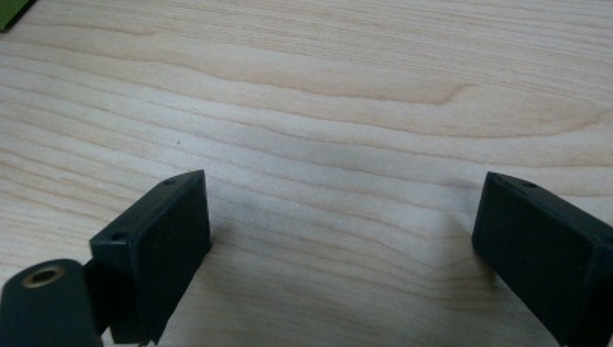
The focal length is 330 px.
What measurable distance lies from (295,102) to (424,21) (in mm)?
72

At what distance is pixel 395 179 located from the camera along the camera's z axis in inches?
4.31

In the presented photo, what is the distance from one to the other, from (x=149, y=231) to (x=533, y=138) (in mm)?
125

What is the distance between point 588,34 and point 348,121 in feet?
0.377

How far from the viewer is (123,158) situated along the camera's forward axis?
0.115 meters

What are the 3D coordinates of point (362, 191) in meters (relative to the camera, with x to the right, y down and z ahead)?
(0.018, 0.006, 0.108)

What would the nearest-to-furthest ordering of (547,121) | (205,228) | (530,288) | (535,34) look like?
(530,288)
(205,228)
(547,121)
(535,34)

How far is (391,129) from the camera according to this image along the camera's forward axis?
0.390 ft

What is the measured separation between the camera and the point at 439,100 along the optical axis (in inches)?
4.91

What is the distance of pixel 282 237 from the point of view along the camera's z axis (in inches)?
3.98

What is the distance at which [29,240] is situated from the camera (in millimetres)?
102

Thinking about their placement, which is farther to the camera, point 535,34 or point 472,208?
point 535,34

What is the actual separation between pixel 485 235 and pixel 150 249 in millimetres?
81

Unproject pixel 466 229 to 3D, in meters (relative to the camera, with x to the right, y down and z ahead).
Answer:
(0.050, 0.017, 0.101)

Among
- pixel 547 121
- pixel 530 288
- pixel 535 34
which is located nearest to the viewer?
pixel 530 288

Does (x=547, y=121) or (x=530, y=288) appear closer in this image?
(x=530, y=288)

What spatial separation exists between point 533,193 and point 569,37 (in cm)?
11.0

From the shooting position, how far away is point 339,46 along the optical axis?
0.139m

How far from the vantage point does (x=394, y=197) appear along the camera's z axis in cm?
10.6

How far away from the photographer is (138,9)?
0.500ft

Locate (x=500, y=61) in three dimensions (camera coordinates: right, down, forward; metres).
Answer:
(0.079, -0.046, 0.134)

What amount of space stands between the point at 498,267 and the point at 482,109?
6.6 centimetres

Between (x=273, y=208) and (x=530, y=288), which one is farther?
(x=273, y=208)
